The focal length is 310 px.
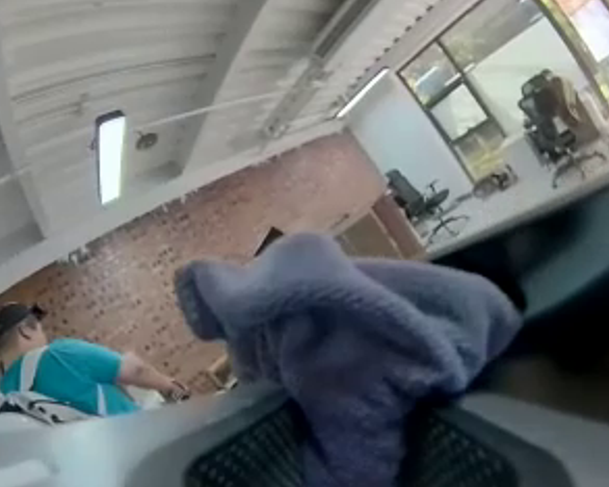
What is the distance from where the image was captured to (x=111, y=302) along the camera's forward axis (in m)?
3.019

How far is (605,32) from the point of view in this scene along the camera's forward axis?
2533 mm

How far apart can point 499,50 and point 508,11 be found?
0.607m

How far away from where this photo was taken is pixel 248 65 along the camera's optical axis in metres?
2.847

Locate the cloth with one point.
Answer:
(352,325)

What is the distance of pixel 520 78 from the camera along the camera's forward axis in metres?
3.605

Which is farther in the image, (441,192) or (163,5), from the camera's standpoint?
(441,192)

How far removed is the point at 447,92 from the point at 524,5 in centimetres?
179.8

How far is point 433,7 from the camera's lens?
3.616 m

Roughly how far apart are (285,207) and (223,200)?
85.3 centimetres

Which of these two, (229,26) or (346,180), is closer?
(229,26)

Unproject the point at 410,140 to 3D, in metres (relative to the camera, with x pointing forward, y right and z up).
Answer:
(4.908, 1.757, 1.745)

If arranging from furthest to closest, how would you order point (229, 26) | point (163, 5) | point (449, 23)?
point (449, 23)
point (229, 26)
point (163, 5)

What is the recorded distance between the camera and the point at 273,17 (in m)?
2.360

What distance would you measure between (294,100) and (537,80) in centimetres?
277.4

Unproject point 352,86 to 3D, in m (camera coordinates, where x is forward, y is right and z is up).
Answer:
(4.847, 0.747, 2.630)

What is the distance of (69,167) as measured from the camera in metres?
2.448

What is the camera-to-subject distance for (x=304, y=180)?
4.596m
